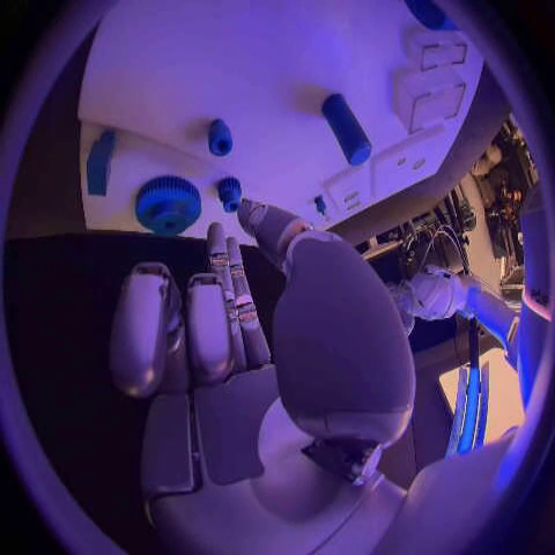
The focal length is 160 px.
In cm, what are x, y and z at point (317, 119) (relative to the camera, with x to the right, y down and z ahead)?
(3.0, -8.5, 8.3)

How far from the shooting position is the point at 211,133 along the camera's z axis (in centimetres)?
6.5

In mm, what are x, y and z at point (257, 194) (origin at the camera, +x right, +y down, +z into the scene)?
(-17, -69, 155)

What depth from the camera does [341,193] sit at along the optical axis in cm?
19.1

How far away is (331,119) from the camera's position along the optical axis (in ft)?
0.236

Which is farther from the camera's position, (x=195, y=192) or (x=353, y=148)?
(x=195, y=192)

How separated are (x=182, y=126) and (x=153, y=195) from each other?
0.053 m

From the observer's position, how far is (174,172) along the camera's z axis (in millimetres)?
92

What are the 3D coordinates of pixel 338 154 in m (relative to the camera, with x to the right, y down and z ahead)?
(0.061, -0.092, 0.123)

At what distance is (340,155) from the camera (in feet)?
0.410

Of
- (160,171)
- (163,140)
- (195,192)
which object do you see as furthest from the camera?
(195,192)

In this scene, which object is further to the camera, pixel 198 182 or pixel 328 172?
pixel 328 172

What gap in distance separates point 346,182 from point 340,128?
11.4 centimetres

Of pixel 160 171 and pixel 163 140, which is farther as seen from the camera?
pixel 160 171

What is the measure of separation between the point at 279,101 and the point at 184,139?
0.058m

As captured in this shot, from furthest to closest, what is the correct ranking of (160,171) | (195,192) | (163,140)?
(195,192), (160,171), (163,140)

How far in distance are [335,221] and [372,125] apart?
0.209m

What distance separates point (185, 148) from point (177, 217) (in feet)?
0.170

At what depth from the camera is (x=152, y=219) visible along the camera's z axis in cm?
10.4

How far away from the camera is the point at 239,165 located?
0.107 m

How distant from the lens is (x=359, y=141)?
0.205ft

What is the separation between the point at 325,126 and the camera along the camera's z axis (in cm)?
9.0

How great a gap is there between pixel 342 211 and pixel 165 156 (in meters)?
0.257
